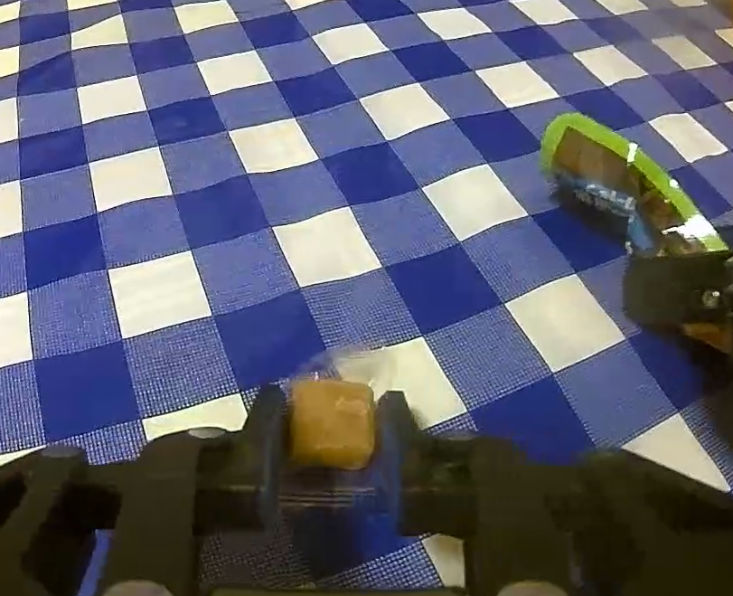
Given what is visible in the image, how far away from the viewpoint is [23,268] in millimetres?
198

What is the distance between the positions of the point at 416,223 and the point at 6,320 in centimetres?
13.4

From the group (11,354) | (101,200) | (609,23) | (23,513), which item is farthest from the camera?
(609,23)

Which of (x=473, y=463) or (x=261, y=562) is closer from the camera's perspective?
(x=473, y=463)

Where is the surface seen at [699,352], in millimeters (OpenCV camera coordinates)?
(102, 18, 190)

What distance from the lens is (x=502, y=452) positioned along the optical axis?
99 mm

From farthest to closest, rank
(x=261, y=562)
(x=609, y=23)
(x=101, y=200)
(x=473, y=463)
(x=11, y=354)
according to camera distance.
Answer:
1. (x=609, y=23)
2. (x=101, y=200)
3. (x=11, y=354)
4. (x=261, y=562)
5. (x=473, y=463)

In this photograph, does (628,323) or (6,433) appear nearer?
(6,433)

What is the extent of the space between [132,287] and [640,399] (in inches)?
6.06

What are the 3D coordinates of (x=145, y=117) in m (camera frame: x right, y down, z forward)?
(-0.087, -0.071, 0.251)

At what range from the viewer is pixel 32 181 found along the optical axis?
22.3cm

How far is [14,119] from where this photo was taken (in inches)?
9.67

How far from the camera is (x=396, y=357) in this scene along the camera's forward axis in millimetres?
188

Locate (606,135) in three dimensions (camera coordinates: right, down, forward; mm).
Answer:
(73, -48, 191)

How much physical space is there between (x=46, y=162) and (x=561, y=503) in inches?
8.65

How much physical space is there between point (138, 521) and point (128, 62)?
0.253 metres

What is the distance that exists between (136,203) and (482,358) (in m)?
0.126

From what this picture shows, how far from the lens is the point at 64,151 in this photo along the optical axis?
23.5 centimetres

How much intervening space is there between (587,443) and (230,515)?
0.112 meters

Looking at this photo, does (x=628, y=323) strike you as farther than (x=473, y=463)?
Yes

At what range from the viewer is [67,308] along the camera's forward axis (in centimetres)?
19.0

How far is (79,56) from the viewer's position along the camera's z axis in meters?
0.277

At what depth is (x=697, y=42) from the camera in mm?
311
